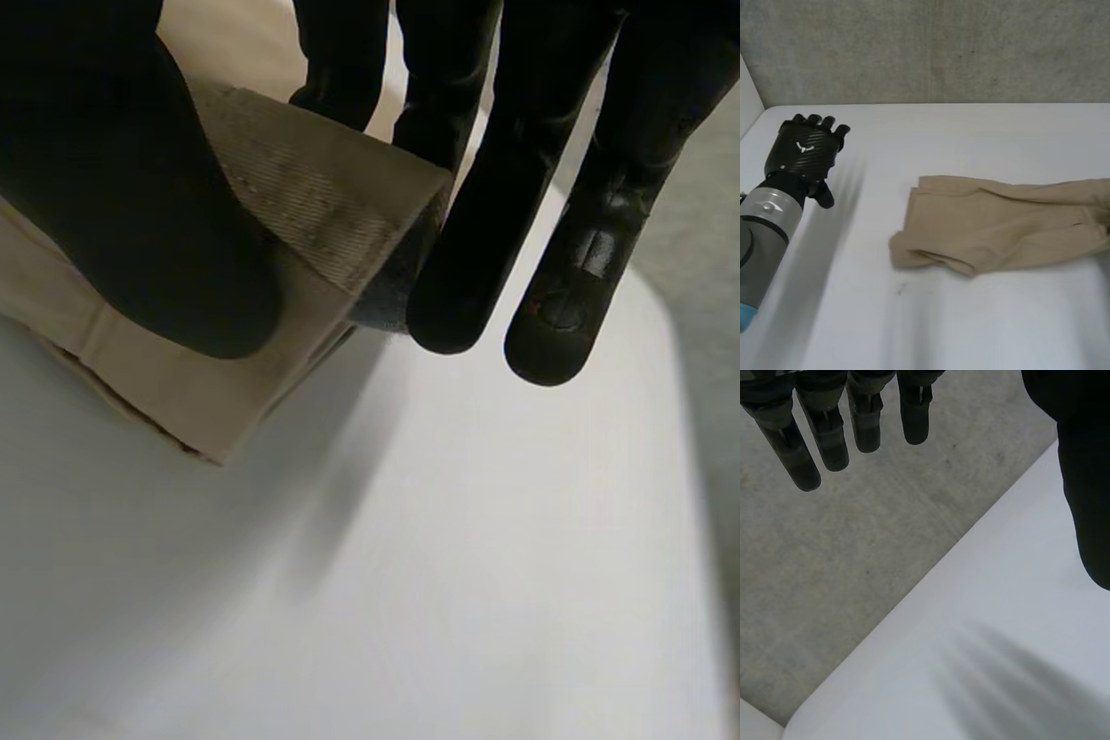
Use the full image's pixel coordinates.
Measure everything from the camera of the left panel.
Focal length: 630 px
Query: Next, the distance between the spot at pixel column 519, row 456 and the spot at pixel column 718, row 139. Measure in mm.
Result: They're about 466 mm apart.
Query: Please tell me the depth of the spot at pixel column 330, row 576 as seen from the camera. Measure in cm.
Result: Roughly 21.2 cm.
